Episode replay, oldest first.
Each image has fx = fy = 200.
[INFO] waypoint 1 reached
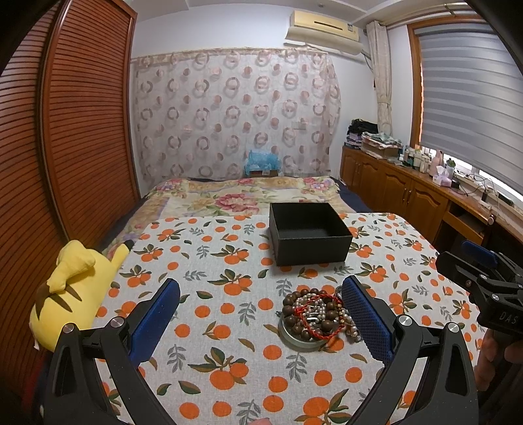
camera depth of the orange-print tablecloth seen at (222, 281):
0.299 m.
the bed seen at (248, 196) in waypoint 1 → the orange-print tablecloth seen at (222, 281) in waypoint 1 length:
1.066 m.
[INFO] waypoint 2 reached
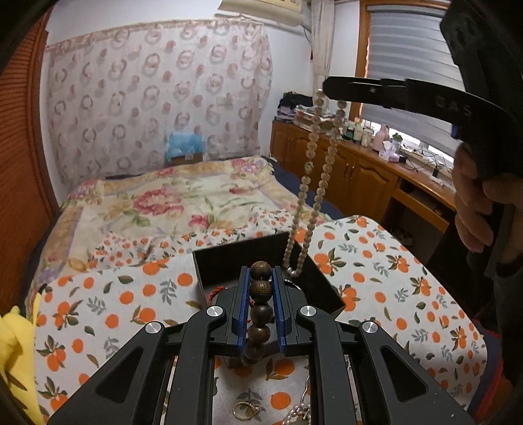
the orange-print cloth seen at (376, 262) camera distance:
0.316 m.
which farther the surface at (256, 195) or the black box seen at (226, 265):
The surface at (256, 195).
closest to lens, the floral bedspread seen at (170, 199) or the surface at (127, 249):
The surface at (127, 249).
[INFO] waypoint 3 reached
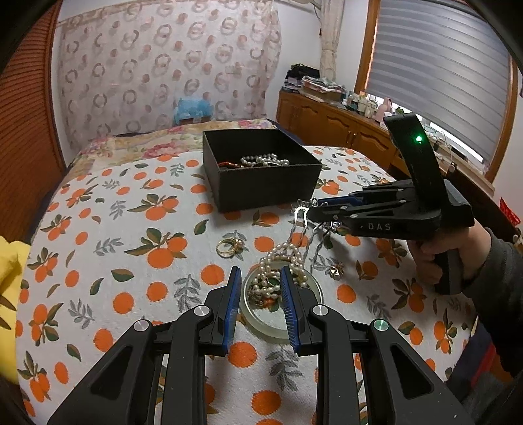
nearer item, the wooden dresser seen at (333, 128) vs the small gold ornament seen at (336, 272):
The small gold ornament.
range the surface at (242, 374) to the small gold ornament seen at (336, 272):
0.131 m.
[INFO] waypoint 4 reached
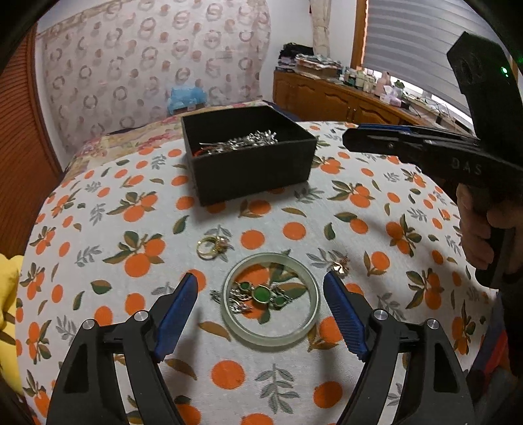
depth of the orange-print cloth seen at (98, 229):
0.168 m.
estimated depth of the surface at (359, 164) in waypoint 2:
1.307 m.
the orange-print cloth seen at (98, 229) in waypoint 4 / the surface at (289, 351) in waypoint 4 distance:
0.220 m.
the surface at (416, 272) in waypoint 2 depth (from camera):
0.298 m.
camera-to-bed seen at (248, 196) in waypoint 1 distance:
1.332 m.
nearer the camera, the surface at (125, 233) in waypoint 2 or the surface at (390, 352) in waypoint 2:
The surface at (390, 352) in waypoint 2.
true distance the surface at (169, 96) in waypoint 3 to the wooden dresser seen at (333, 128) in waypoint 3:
1.585 m.
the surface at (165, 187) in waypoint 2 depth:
1.046 m.
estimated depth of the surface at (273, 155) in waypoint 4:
0.184 m.
